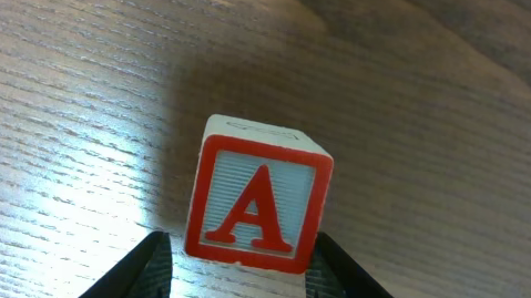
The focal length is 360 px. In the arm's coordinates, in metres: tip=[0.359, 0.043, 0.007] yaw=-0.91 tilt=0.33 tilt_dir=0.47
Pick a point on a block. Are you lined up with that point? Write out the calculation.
Block: pixel (263, 174)
Spot straight below the gripper: (232, 250)
Error right in the picture: about 0.006 m
Error up in the picture: about 0.024 m
Picture right, in the arm's axes = (cos(yaw), sin(yaw)) = (cos(-0.91), sin(-0.91)) = (0.614, -0.790)
Picture up, in the arm's axes = (-sin(yaw), cos(yaw)) = (0.790, 0.614)
Move = error right * picture right + error up * picture up = 0.006 * (0.614, -0.790) + 0.024 * (0.790, 0.614) = (0.023, 0.010) m
Goal = tip + move = (0.359, 0.043) + (0.023, 0.010) = (0.382, 0.053) m
Length of the move = sqrt(0.023^2 + 0.010^2) = 0.025 m
Lined up (within 0.02 m)? 0.025 >= 0.02, so no
